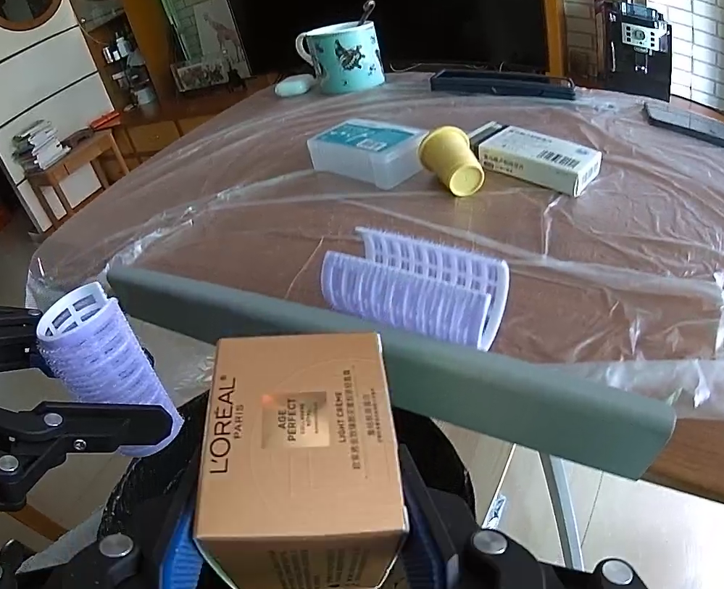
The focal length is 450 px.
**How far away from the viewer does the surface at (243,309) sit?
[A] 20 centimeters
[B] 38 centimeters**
[A]

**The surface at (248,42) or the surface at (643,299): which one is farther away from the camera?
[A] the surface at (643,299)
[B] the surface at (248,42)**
[B]

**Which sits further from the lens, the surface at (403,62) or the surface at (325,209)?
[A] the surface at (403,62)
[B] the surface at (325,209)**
[A]

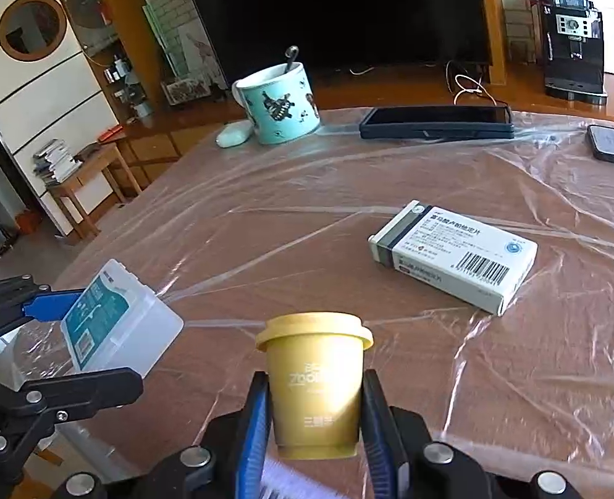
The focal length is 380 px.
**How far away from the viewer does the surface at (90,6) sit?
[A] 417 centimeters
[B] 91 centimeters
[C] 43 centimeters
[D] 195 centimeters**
[D]

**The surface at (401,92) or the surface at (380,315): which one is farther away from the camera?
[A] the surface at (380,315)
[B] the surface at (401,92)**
[B]

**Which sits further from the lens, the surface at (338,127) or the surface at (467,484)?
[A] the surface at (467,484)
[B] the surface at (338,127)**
[B]

